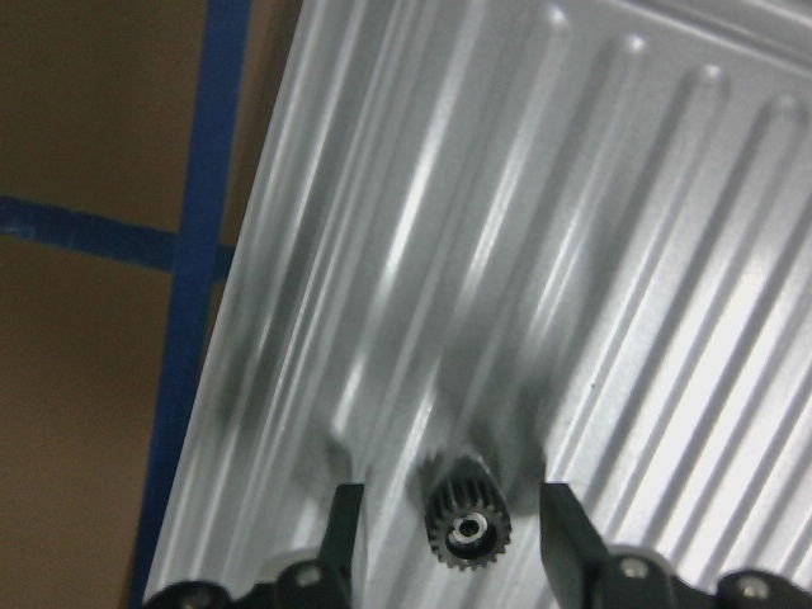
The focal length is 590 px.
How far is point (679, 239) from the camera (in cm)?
14.4
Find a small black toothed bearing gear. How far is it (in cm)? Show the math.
Location: (466, 513)
Edge pixels: (427, 527), (502, 502)
Size in pixels = sqrt((502 - 427)**2 + (527 - 502)**2) = 79 px
Actual size ~ 2.0 cm
Distance from the camera = focal length * actual size / size in pixels = 590 * 2.0 / 79 = 14.9 cm
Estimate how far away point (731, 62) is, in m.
0.135
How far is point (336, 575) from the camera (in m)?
0.112
